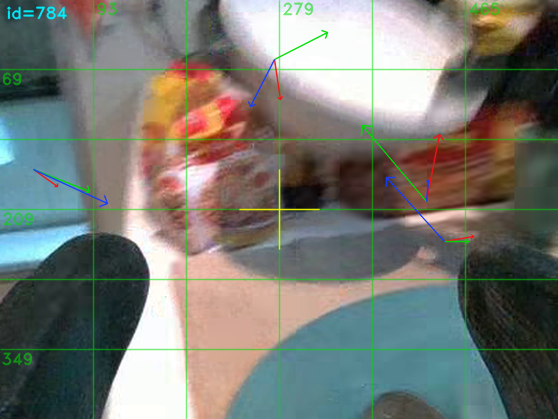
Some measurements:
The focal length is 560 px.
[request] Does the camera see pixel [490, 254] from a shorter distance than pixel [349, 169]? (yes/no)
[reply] yes
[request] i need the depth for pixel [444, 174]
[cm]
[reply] 48.9 centimetres
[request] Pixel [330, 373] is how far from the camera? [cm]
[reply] 25.2 centimetres
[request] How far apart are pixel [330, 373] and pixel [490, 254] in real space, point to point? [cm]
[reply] 17.1 centimetres
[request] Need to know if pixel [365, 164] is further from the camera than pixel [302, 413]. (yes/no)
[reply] yes
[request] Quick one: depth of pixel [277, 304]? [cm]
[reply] 35.6 centimetres
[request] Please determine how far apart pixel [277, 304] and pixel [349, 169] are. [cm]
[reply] 18.9 centimetres
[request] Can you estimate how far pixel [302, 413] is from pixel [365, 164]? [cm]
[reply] 30.4 centimetres
